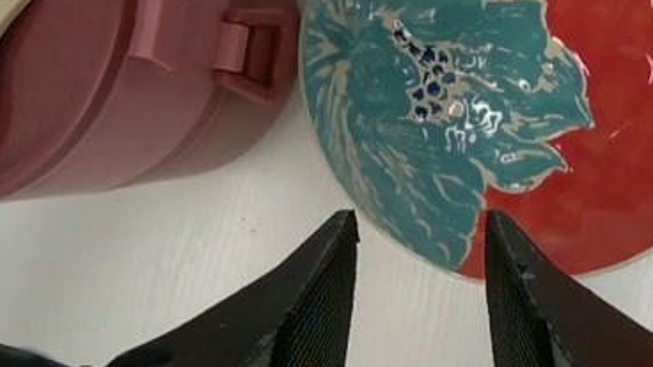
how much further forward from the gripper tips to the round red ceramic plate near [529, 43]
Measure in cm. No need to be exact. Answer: Around 17 centimeters forward.
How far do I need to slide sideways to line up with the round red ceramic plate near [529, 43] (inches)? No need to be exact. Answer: That's 2 inches to the right.
